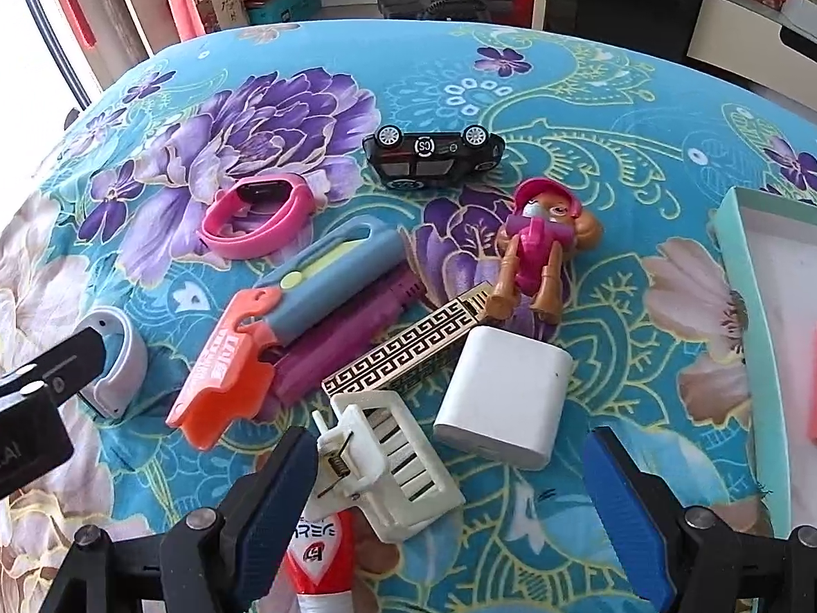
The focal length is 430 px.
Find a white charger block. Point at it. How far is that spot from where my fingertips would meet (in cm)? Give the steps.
Where the fingertips would meet: pixel (449, 438), depth ≈ 12.9 cm
White charger block: pixel (503, 400), depth ≈ 14.3 cm
Forward = object depth - fingertip depth = 14.3 - 12.9 = 1.4 cm
Right of the fingertips ≈ 1.9 cm
Down from the fingertips ≈ -1.0 cm
Straight-line distance = sqrt(forward^2 + right^2 + down^2) = sqrt(1.4^2 + 1.9^2 + (-1.0)^2) = 2.6 cm
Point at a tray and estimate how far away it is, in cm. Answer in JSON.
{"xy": [788, 253], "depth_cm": 19.6}
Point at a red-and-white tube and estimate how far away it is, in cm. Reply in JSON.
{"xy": [318, 556], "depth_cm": 12.3}
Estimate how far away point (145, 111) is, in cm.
29.2
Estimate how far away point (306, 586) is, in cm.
11.8
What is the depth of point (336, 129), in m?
0.251
